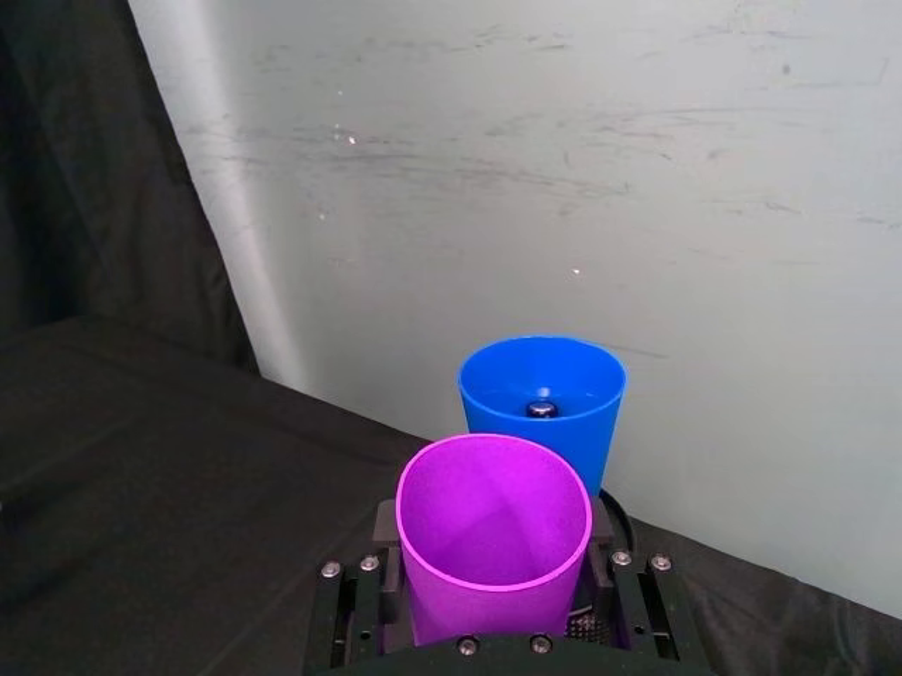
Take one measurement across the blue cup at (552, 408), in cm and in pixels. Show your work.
Physical span ~ 6.1 cm
Endpoints: (460, 386), (614, 424)
Apparent span = sqrt((614 - 460)**2 + (424 - 386)**2) = 159 px
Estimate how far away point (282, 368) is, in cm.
111.0
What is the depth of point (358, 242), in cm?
83.8
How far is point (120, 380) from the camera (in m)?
0.594
